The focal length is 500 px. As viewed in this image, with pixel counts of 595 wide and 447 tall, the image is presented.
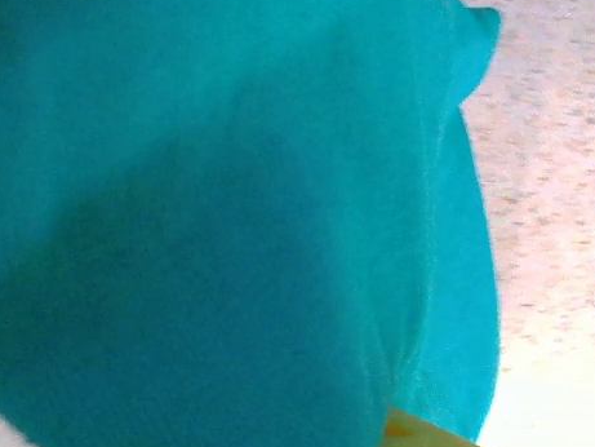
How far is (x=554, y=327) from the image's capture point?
25.3 centimetres

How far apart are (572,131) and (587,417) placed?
15.5 cm

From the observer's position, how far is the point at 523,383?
0.827ft

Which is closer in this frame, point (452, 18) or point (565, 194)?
point (452, 18)

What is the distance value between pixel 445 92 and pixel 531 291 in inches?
4.36

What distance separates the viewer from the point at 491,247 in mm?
244

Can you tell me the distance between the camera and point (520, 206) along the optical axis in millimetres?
245

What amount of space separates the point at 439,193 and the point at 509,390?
11.2 cm

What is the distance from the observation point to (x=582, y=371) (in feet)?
0.84

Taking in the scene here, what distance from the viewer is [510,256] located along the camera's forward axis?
0.807 feet

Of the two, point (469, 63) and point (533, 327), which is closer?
point (469, 63)

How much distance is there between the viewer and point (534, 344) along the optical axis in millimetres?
252

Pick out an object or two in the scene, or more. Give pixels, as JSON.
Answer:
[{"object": "teal cloth", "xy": [209, 237]}]

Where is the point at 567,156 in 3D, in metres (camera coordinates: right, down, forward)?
(0.136, -0.034, 0.247)

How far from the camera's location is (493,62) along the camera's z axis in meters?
0.24

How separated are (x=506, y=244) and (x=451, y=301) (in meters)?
0.04

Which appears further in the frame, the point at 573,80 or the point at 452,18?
the point at 573,80

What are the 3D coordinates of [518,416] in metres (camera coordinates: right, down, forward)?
(0.117, 0.102, 0.253)
